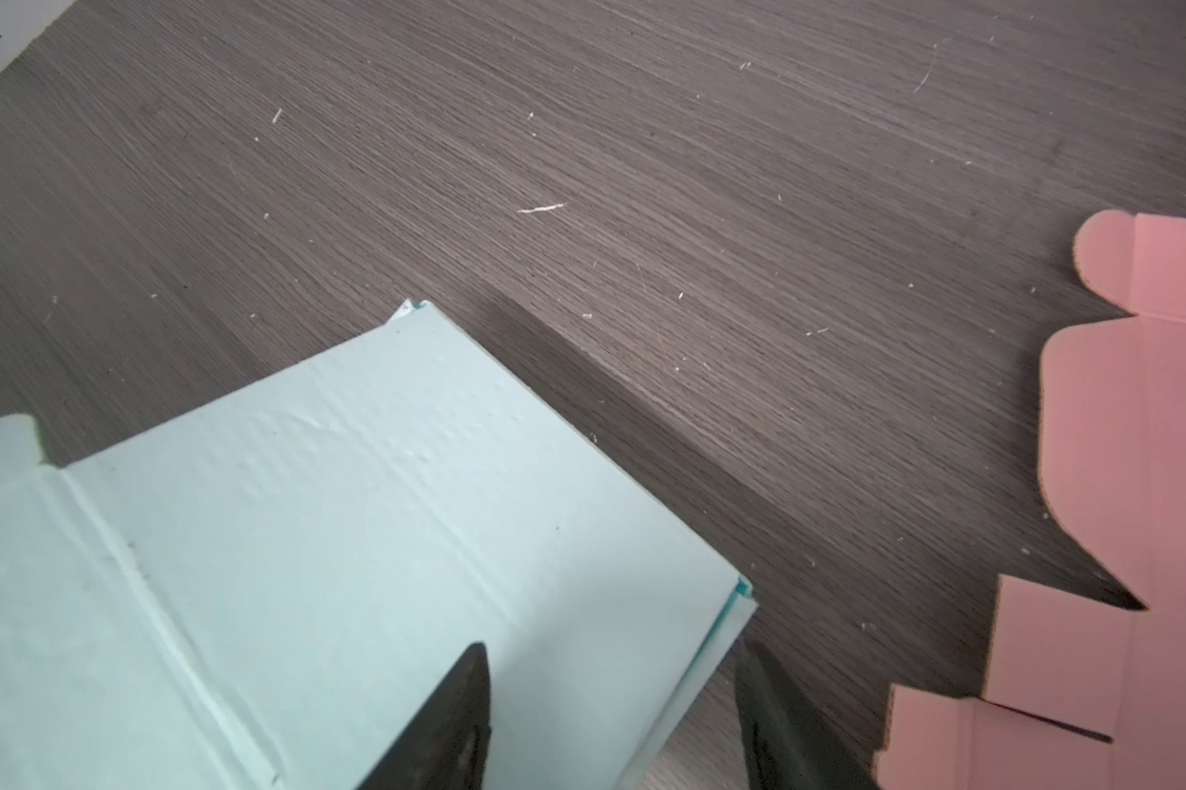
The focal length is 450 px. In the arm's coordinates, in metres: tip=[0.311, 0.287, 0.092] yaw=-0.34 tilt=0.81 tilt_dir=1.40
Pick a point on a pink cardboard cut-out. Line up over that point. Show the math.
Pink cardboard cut-out: at (1140, 367)
Where the gripper would land: (621, 654)
Offset right in the picture ≈ 0.178 m
Offset up in the picture ≈ 0.080 m
Picture right, in the arm's axes = (cos(yaw), sin(yaw)) = (cos(-0.34), sin(-0.34)) = (0.943, -0.333)
Picture up, in the arm's axes = (-sin(yaw), cos(yaw)) = (0.333, 0.943)
Move = offset right × picture right + offset up × picture up = 0.178 × (0.943, -0.333) + 0.080 × (0.333, 0.943) = (0.194, 0.016) m
Target = tip + move = (0.311, 0.287) + (0.194, 0.016) = (0.505, 0.303) m
Distance to move = √(0.194² + 0.016²) = 0.195 m
Lined up already (within 0.02 m)? 0.195 ≥ 0.02, so no
